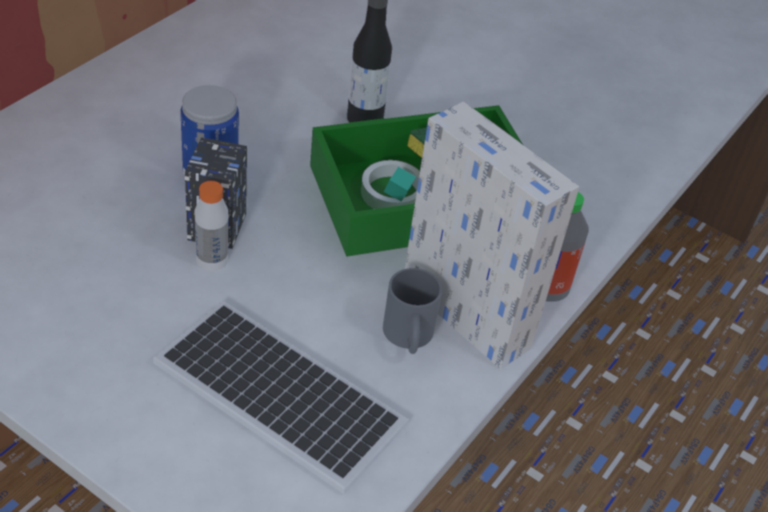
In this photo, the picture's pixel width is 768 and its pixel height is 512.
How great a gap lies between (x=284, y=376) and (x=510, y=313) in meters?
0.291

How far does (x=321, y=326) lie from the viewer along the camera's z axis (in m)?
1.461

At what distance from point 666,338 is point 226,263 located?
1338mm

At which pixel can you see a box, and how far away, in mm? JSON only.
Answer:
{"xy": [488, 230], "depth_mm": 1332}

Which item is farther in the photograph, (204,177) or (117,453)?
(204,177)

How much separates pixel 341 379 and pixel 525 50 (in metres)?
0.837

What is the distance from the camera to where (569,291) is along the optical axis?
1542 millimetres

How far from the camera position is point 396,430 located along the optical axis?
133.7cm

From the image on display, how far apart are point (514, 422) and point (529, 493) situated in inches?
6.76

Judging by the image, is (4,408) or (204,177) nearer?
(4,408)

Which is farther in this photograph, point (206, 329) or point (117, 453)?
point (206, 329)

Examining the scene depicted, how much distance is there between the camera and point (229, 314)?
1438mm

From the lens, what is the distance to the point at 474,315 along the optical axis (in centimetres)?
143.1

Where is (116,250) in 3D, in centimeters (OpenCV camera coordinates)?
(-36.8, -0.7, 152.2)

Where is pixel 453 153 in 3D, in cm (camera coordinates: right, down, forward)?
(8.3, -12.3, 132.0)

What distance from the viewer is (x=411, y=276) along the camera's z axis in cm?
144.6

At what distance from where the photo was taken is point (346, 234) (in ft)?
5.039

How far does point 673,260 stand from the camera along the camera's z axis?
2.719 metres
